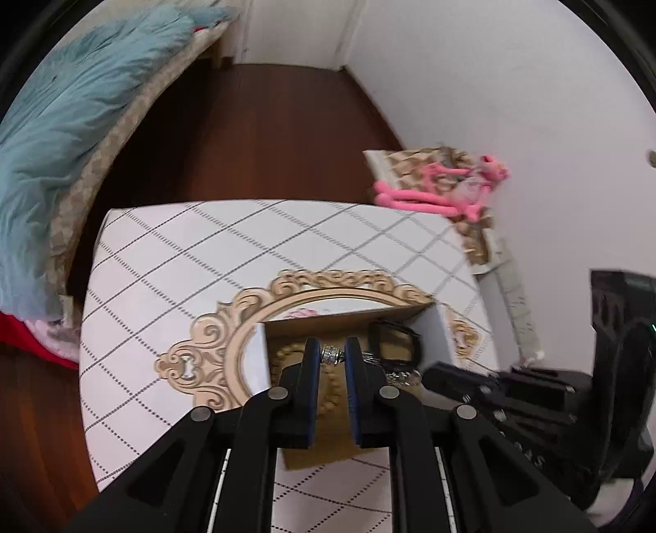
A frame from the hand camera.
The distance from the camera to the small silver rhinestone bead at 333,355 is 13 cm.
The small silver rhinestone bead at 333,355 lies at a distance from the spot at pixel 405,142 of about 130 cm.
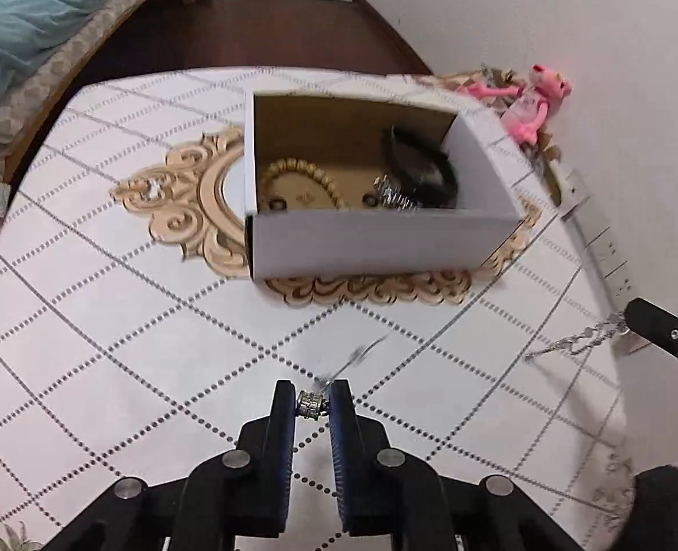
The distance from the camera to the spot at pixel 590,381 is 25 cm.
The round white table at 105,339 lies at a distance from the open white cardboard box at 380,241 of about 18 cm.
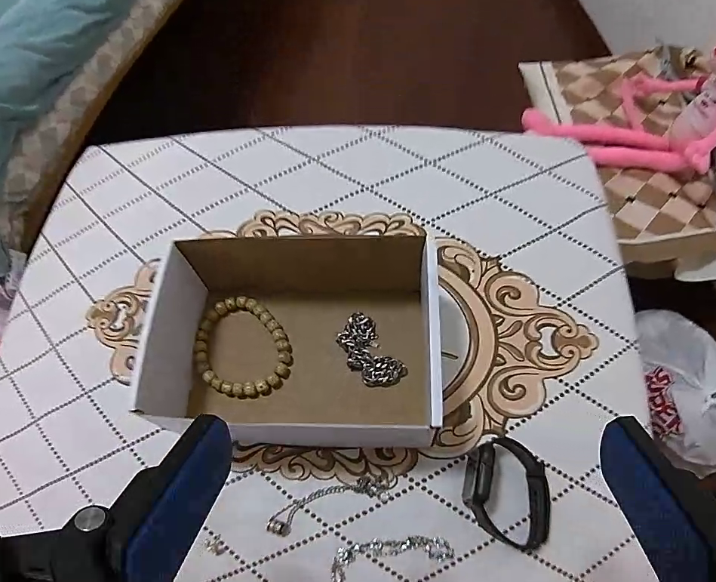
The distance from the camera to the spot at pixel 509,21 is 129 cm.
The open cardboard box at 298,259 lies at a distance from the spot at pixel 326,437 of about 12 cm.
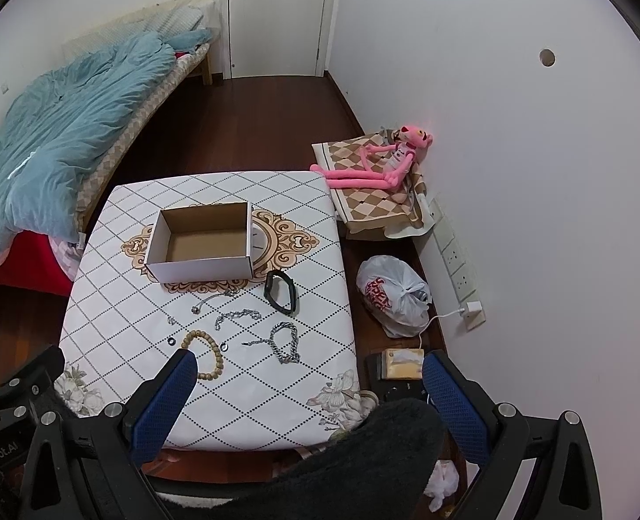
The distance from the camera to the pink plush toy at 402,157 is 87 cm.
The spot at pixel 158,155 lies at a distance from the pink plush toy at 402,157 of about 131 cm.
